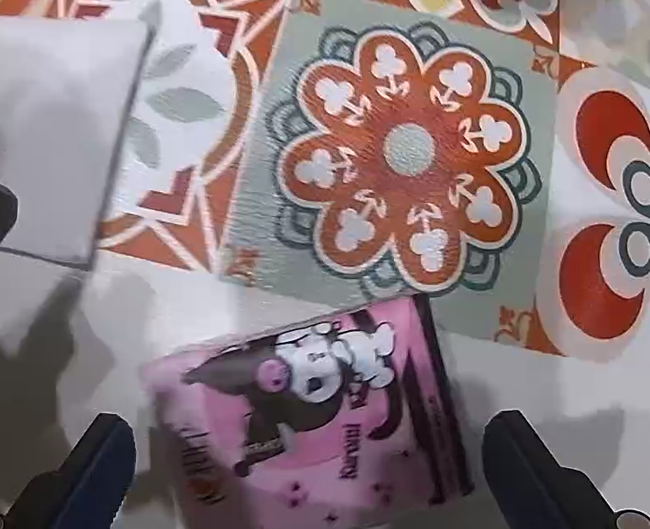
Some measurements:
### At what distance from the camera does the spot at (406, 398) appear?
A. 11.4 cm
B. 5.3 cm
A.

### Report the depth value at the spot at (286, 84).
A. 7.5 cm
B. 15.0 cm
B.

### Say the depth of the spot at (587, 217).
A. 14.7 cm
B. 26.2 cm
A.

